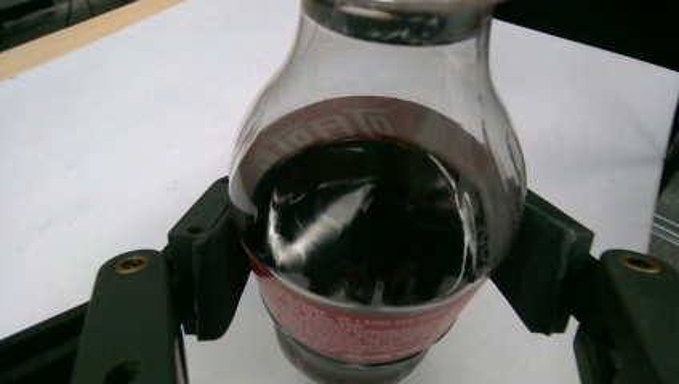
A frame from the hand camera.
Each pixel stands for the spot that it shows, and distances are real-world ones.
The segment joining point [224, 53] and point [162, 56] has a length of 5.8 centimetres.
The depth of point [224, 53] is 33.7 centimetres.
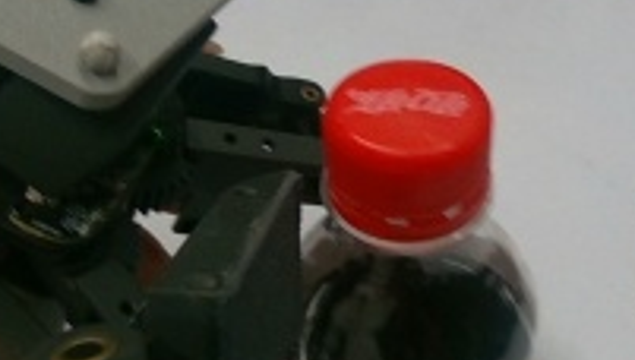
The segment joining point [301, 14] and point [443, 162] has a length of 39.3 centimetres.
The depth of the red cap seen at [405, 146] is 11.1 centimetres.
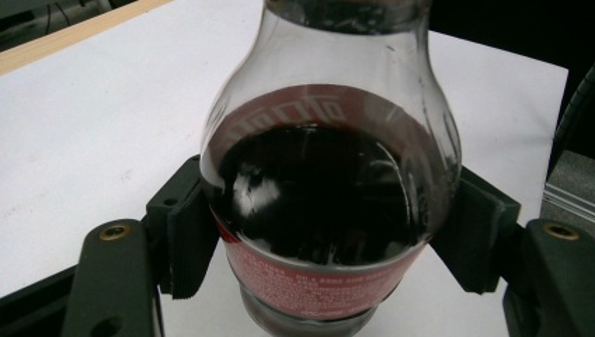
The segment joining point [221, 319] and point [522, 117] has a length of 31.4 centimetres.
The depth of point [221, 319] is 17.1 centimetres.
